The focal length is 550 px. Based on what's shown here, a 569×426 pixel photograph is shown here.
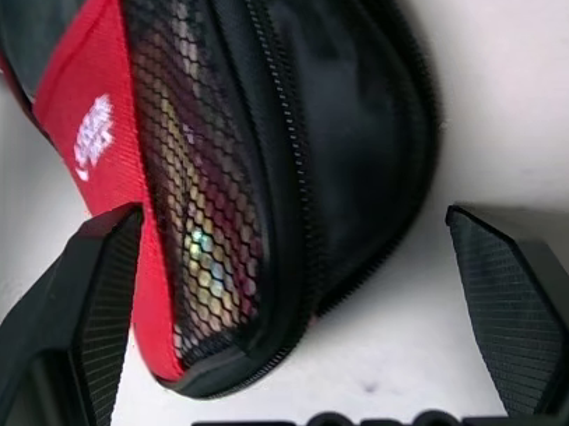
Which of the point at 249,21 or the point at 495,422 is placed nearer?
the point at 495,422

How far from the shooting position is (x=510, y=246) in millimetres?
106

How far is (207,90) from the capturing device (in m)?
0.133

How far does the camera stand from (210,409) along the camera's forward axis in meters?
0.219

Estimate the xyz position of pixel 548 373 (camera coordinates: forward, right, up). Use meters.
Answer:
(0.090, 0.043, -0.026)

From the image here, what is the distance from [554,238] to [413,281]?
40 mm

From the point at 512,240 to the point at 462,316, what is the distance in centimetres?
4.5

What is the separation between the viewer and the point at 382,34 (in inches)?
5.68

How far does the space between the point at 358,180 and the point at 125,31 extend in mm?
78

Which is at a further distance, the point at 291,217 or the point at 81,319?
the point at 291,217

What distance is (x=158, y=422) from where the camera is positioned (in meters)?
0.248

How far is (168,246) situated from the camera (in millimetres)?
157

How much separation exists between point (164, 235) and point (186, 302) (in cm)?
2.0

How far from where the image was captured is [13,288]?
328 millimetres

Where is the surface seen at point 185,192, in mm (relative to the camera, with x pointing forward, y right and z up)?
(148, -27, 6)

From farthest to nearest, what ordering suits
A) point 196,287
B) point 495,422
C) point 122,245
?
point 196,287 → point 122,245 → point 495,422

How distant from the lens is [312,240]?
133 millimetres
